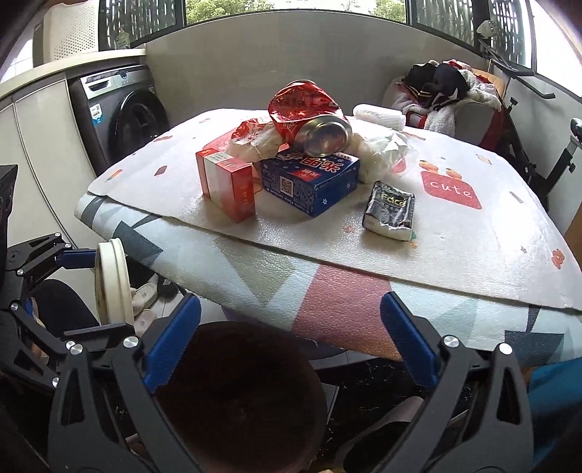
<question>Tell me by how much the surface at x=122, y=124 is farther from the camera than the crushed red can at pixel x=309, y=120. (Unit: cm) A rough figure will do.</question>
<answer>46 cm</answer>
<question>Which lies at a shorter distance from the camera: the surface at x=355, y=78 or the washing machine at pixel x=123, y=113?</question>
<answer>The washing machine at pixel x=123, y=113</answer>
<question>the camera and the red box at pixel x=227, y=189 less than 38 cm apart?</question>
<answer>Yes</answer>
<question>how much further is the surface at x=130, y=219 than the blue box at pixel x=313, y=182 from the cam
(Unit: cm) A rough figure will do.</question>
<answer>5 cm</answer>
